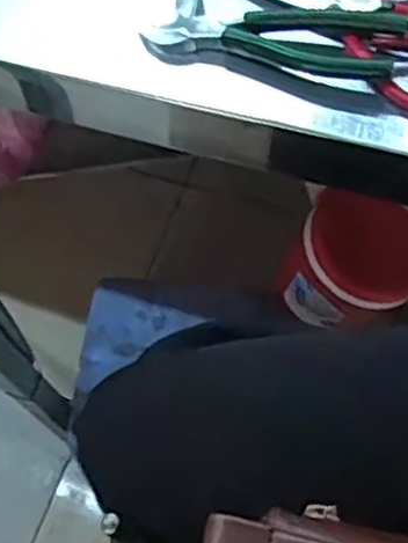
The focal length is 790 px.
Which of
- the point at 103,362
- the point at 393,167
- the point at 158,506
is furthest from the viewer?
the point at 103,362

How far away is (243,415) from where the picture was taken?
414mm

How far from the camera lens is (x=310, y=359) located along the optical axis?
0.43 m

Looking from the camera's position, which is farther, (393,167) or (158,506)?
(393,167)

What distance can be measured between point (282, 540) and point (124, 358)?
0.74 meters

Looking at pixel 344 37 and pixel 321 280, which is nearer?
pixel 344 37

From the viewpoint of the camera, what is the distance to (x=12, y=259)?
4.485ft

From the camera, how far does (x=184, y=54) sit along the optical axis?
51.6cm

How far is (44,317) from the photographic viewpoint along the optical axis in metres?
1.27

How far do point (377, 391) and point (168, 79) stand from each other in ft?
0.76

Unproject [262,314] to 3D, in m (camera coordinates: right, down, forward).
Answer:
(0.076, 0.054, 1.027)

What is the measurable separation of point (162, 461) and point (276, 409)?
0.208 feet

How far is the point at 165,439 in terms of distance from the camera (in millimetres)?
405

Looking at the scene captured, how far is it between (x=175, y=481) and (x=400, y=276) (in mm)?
471

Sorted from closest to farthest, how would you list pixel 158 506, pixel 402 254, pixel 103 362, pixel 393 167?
pixel 158 506 < pixel 393 167 < pixel 402 254 < pixel 103 362

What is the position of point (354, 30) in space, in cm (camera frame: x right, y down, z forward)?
(9.6, -15.4, 49.0)

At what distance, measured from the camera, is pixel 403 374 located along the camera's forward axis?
42.8 cm

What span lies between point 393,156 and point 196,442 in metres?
0.20

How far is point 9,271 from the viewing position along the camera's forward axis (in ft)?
4.49

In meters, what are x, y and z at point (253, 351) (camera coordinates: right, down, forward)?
(0.026, 0.042, 0.426)

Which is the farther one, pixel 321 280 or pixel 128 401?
pixel 321 280

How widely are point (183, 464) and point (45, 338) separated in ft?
2.90

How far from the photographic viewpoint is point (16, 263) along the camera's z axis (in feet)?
4.50
